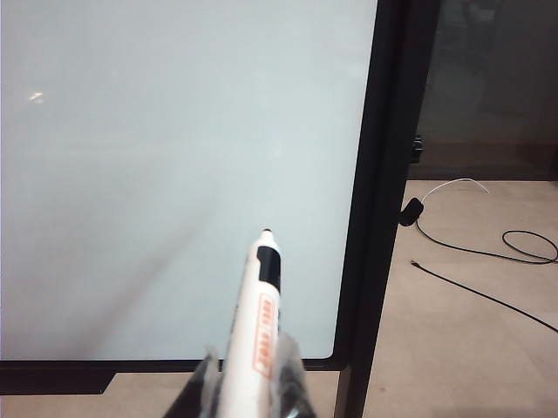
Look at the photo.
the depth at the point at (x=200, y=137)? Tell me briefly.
Seen from the camera, the point at (x=200, y=137) lies at a depth of 29.1 cm.
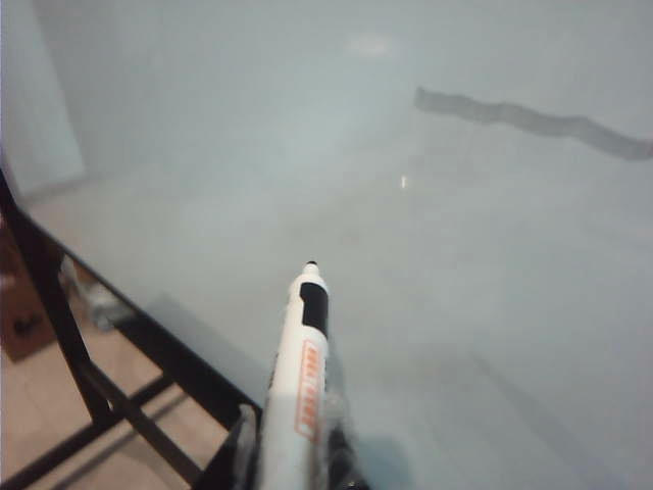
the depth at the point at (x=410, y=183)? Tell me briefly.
Seen from the camera, the point at (x=410, y=183) lies at a depth of 23.0 cm.
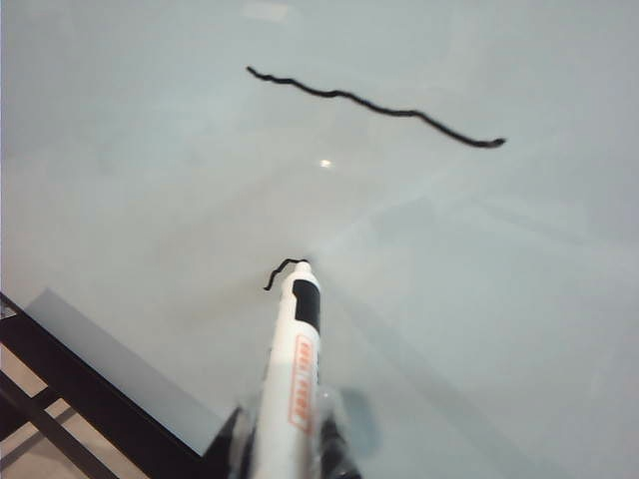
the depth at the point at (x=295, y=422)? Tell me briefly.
Seen from the camera, the point at (x=295, y=422) lies at a depth of 9.1 cm.
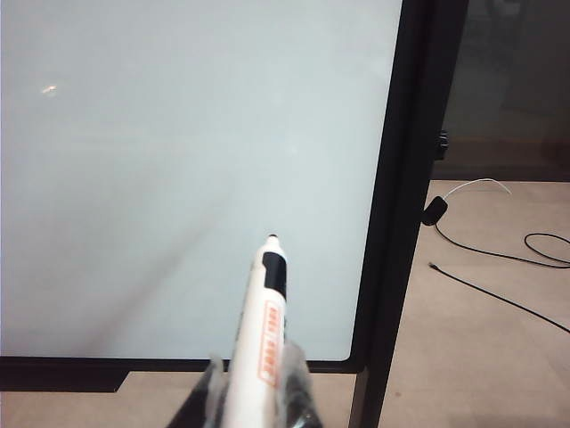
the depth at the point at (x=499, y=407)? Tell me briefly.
Seen from the camera, the point at (x=499, y=407) lies at a depth of 111.7 cm.
